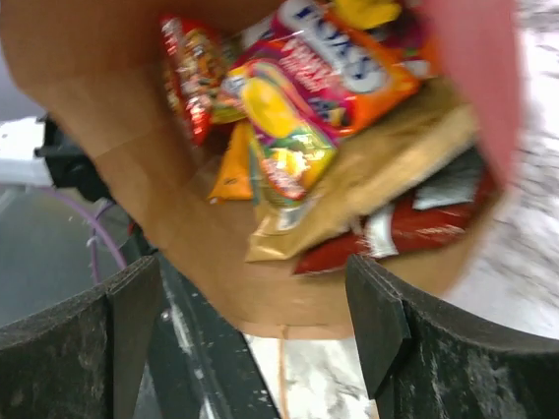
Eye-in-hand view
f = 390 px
Camera-to-spot at pixel (x=406, y=385) range?
A) 8.7 centimetres
B) 15.4 centimetres
C) 27.1 centimetres
=> A)
Camera-to-spot at pixel (x=182, y=236) range?
A) 21.4 centimetres
B) 33.7 centimetres
=> B)
Camera-to-spot at pixel (x=146, y=76) range?
A) 72.2 centimetres
B) 145.2 centimetres
C) 35.9 centimetres
D) 17.9 centimetres
=> C)
Camera-to-spot at pixel (x=530, y=35) range?
A) 34.1 centimetres
B) 7.9 centimetres
C) 16.4 centimetres
D) 3.8 centimetres
=> A)
Camera-to-spot at pixel (x=73, y=132) range?
A) 29.3 centimetres
B) 42.1 centimetres
=> A)
